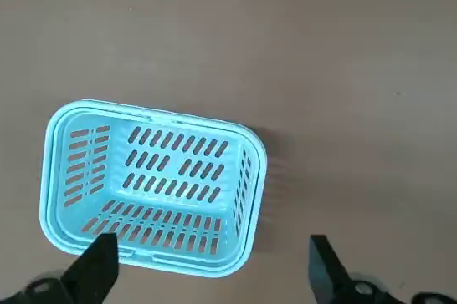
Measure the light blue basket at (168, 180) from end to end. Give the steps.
Real size ≈ 32.0 cm
Endpoints: (43, 170), (260, 206)
Size in pixels = √((260 - 43)² + (206 - 170)²) = 220 px
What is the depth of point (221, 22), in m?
0.612
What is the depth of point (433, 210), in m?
0.646
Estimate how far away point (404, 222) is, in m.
0.650
